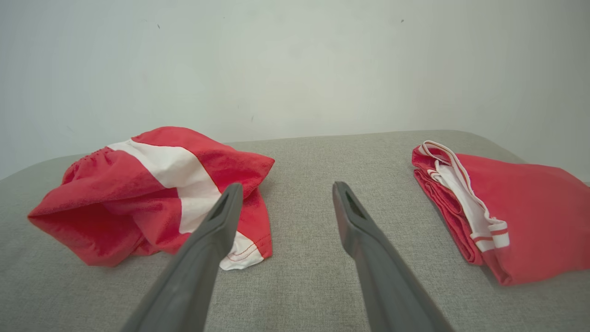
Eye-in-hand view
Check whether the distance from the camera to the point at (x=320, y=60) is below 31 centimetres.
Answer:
no
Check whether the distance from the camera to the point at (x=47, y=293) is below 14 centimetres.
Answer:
no
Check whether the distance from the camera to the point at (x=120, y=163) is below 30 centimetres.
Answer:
yes
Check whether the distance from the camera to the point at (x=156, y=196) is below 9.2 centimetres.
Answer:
no
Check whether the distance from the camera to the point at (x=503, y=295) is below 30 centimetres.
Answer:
yes
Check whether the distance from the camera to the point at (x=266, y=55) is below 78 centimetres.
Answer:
yes
